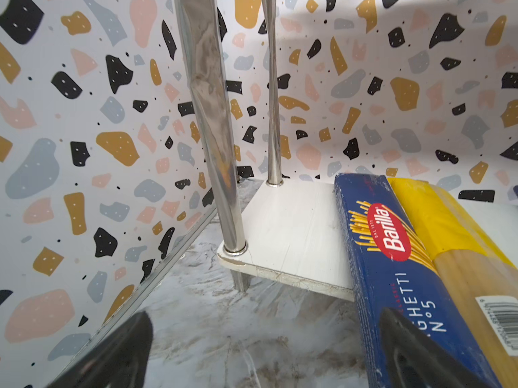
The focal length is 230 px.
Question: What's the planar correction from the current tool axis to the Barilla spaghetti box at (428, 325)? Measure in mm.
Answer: Right by 108 millimetres, down by 52 millimetres.

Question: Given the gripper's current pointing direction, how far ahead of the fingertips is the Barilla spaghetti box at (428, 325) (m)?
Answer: 0.037 metres.

